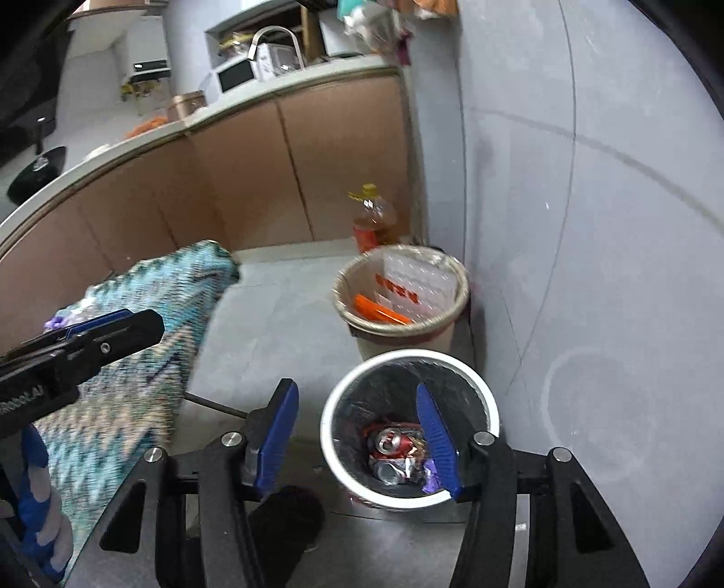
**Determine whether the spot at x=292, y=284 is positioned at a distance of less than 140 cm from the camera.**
yes

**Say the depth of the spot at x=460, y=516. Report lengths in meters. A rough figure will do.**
0.43 m

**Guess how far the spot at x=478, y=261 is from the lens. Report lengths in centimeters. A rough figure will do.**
64 cm

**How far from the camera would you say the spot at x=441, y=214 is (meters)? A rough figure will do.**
0.81 m

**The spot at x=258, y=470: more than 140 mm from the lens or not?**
no

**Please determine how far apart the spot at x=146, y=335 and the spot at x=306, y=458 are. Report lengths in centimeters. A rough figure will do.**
57 cm

